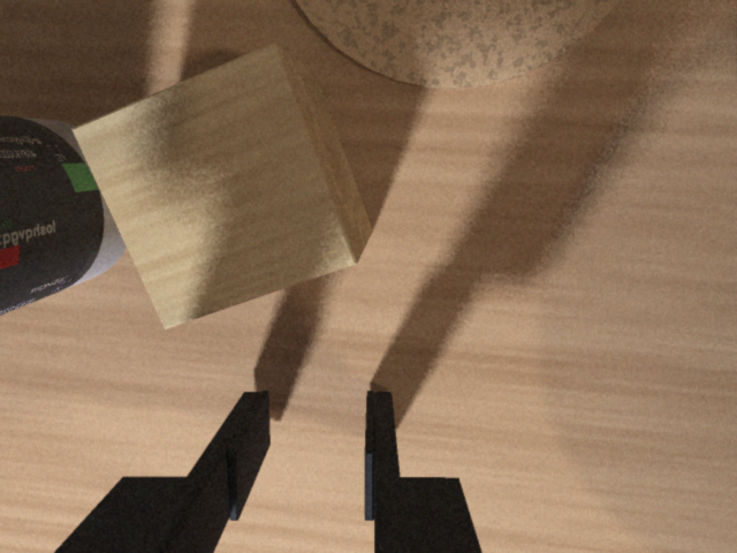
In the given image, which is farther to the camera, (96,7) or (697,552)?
(697,552)

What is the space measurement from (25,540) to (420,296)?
0.515 feet

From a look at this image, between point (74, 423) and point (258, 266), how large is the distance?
10.5 centimetres

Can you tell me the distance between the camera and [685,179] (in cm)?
13.1

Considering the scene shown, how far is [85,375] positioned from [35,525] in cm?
6.1

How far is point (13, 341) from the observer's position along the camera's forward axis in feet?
0.516

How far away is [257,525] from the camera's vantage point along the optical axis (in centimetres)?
16.6

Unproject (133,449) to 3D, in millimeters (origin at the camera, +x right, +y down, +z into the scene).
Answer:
(-74, 54, 163)

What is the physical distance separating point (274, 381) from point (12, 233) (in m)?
0.078

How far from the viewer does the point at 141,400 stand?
15.8 cm

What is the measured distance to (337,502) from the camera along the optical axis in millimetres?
161

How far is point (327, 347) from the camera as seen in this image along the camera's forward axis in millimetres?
149

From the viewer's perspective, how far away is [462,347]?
14.6cm

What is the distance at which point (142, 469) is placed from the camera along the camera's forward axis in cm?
16.4

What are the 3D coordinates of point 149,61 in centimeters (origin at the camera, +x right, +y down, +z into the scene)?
(-5.7, -5.6, 13.5)
